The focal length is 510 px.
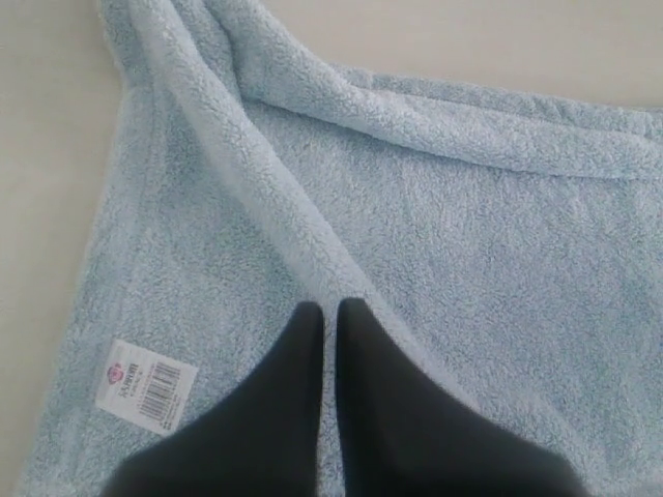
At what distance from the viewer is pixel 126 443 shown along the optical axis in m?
0.228

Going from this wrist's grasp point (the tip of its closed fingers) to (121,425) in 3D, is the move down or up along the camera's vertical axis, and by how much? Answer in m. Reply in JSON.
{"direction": "down", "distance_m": 0.057}

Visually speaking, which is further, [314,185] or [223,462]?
[314,185]

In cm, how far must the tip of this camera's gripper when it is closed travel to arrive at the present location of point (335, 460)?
15.0

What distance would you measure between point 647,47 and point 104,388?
1.381ft

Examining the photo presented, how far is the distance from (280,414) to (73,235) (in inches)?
8.49

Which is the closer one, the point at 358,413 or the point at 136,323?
the point at 358,413

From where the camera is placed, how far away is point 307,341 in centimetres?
9.4

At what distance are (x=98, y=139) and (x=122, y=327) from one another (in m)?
0.098

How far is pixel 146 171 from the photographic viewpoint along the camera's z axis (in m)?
0.260

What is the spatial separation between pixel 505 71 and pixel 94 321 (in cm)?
28.7

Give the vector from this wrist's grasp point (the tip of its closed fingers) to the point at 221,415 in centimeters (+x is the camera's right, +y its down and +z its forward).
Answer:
(-1.6, -0.6, -5.0)

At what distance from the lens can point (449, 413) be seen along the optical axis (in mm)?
70

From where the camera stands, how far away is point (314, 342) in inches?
3.76

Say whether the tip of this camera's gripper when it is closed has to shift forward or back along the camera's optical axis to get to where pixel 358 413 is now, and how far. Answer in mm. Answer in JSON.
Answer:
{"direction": "back", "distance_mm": 42}

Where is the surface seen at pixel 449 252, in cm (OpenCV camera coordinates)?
(6.4, 1.4, 27.5)

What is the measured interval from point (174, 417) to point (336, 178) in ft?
0.463

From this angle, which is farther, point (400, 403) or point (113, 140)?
point (113, 140)

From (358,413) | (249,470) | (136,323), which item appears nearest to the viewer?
(249,470)

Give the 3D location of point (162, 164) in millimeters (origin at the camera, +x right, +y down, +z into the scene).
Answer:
(-85, -31, 261)

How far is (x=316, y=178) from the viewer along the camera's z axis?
10.73 inches

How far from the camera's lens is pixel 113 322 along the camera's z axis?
23.8 centimetres

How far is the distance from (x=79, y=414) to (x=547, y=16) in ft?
1.234

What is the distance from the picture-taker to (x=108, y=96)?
0.271 m

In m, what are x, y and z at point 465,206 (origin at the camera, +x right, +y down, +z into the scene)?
(0.077, -0.011, 0.287)

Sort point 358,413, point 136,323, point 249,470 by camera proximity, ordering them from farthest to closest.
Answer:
point 136,323, point 358,413, point 249,470

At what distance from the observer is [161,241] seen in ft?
0.831
